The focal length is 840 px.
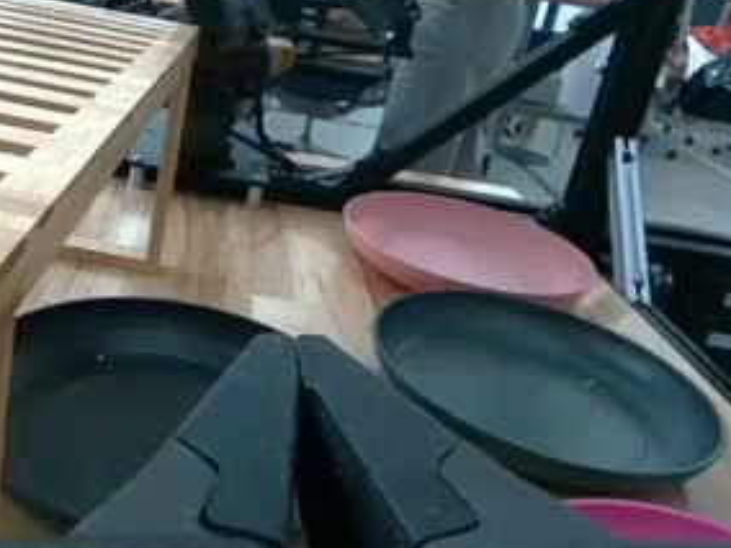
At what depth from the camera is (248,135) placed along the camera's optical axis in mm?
784

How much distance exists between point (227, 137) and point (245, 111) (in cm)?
6.0

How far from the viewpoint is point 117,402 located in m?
0.41

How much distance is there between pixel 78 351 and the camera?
1.425 feet

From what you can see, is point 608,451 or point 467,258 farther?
point 467,258

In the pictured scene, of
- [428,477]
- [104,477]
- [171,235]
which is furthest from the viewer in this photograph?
[171,235]

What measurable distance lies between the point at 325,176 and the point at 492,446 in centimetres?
38.3

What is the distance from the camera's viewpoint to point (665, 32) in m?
0.76

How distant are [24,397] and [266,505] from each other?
0.36 m

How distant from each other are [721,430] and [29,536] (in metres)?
0.37

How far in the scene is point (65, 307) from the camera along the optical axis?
0.44 meters

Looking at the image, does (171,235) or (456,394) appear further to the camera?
(171,235)

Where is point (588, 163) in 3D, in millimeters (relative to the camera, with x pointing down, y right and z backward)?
(-103, 199, -804)

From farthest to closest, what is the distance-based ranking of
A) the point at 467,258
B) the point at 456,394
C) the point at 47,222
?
the point at 467,258 → the point at 456,394 → the point at 47,222

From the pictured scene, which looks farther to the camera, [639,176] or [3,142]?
[639,176]

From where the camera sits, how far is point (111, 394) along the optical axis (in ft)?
1.36

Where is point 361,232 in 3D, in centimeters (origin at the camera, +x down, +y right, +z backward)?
(-3.5, -0.6, -71.4)

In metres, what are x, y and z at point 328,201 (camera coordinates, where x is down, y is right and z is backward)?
(-0.067, -0.037, -0.773)

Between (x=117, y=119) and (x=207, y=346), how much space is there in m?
0.20

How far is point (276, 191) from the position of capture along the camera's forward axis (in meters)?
0.76

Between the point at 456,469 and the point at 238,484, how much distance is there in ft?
0.06

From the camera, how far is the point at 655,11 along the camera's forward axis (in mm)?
748

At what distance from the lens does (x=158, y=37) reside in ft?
1.56
